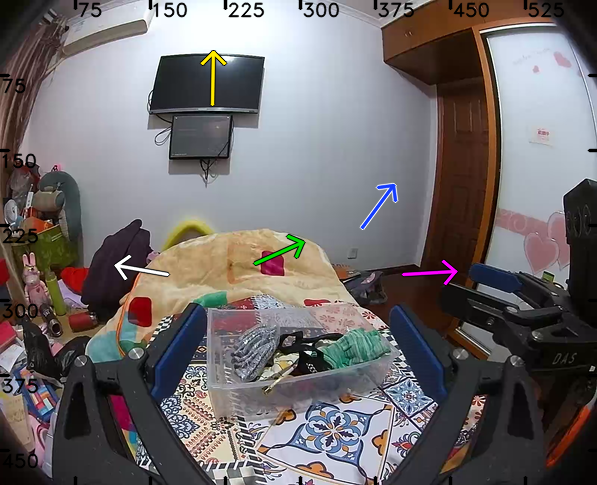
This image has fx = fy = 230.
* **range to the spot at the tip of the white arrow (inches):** 23.8
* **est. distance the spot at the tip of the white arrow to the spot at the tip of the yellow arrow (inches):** 57.7
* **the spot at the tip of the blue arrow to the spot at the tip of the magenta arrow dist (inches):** 38.7
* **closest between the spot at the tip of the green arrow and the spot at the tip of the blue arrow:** spot at the tip of the green arrow
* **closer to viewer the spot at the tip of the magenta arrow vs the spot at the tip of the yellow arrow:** spot at the tip of the yellow arrow
